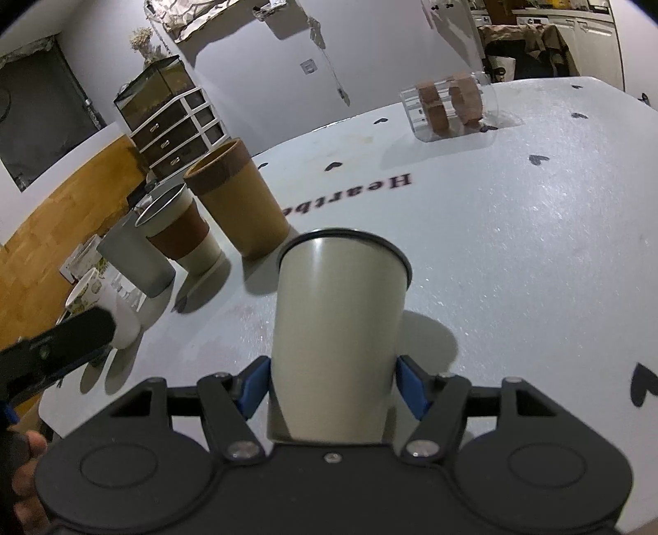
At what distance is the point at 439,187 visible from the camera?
0.278 metres

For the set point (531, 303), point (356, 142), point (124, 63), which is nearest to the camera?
point (531, 303)

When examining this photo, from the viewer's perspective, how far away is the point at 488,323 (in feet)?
0.541

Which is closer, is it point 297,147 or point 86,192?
point 297,147

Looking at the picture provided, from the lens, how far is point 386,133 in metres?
0.431

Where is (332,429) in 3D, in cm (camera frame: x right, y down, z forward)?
(-0.1, 5.2, 10.3)

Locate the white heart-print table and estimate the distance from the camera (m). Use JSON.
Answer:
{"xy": [534, 247], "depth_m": 0.184}

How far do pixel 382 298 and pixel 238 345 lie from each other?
0.536 ft

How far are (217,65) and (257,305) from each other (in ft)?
3.976

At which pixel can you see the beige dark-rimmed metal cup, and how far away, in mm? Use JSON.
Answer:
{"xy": [337, 329], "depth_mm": 111}

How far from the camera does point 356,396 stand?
0.108 metres

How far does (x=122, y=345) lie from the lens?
30.9 cm

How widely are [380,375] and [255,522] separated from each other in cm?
8.3

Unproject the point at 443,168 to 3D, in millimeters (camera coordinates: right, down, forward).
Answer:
(116, -127, 300)

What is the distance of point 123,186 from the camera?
45.64 inches

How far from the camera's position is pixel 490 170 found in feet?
0.872

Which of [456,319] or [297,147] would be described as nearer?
[456,319]

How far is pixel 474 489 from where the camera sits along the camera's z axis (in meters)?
0.041

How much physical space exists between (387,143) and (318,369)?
385mm
